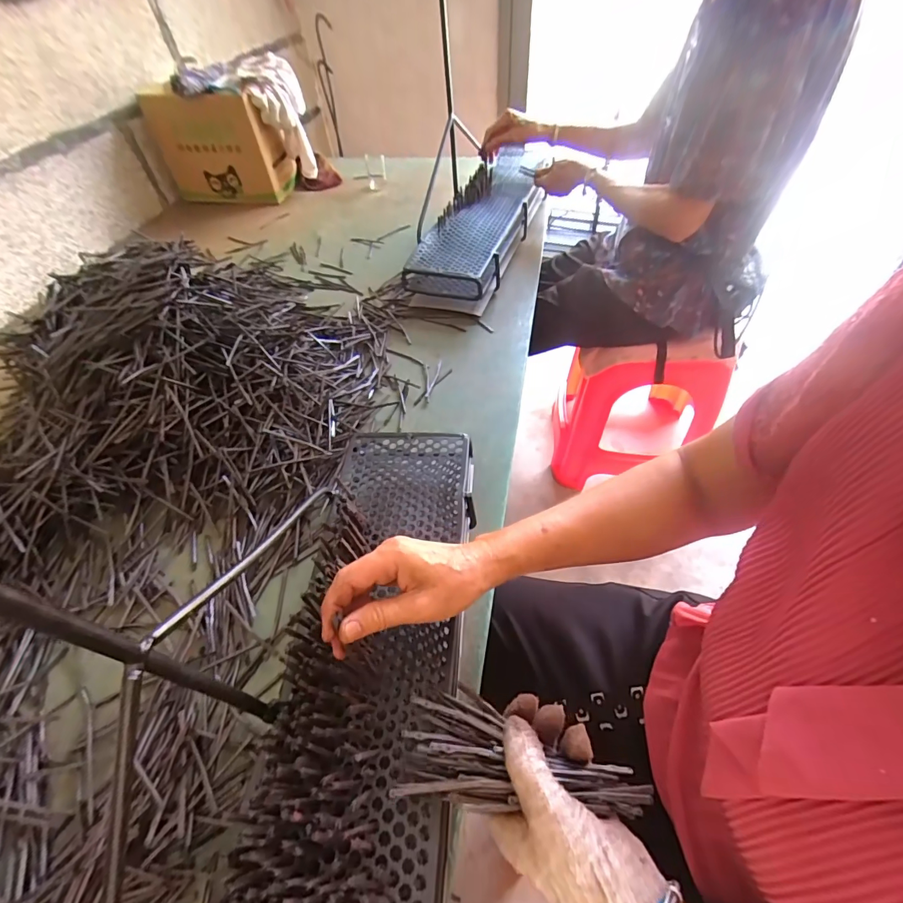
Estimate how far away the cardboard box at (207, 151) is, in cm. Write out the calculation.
Opposite edges: (138, 93), (292, 191)
Actual span ≈ 47.8 cm
Apparent span = √((292 - 138)² + (191 - 93)²) = 183 px
Focal length ≈ 430 px
Depth = focal length · actual span / apparent span = 430 · 47.8 / 183 = 112.3 cm
